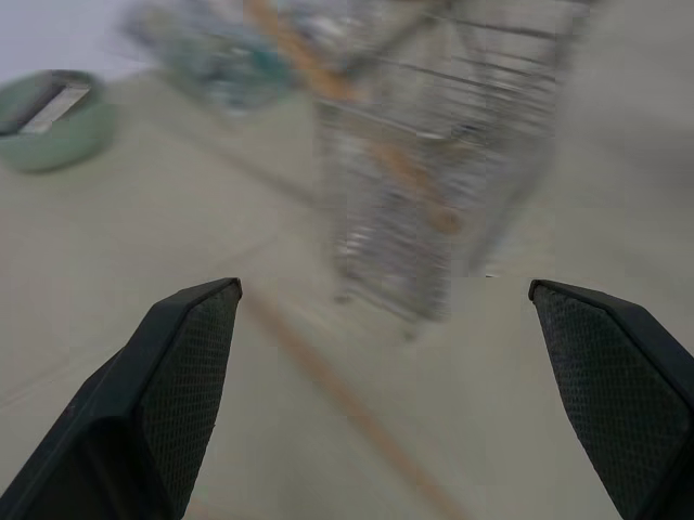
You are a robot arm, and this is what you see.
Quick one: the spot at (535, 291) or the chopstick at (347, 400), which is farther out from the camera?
the chopstick at (347, 400)
